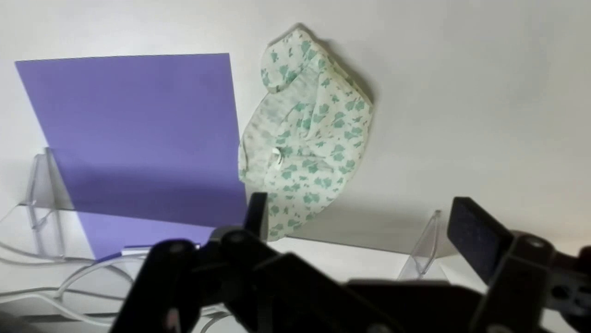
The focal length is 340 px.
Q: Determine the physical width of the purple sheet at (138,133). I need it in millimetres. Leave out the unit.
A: 257
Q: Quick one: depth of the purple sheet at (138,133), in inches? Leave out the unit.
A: 18.5
